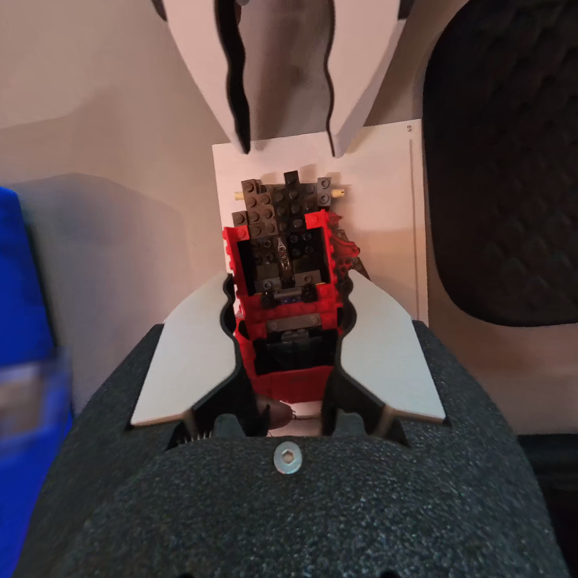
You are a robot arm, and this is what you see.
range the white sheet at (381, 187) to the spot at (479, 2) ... 0.09 m
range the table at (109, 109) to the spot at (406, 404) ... 0.23 m
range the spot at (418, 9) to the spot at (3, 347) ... 0.31 m
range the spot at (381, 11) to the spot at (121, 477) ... 0.15 m
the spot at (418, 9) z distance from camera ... 0.14 m
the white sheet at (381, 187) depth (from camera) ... 0.15 m
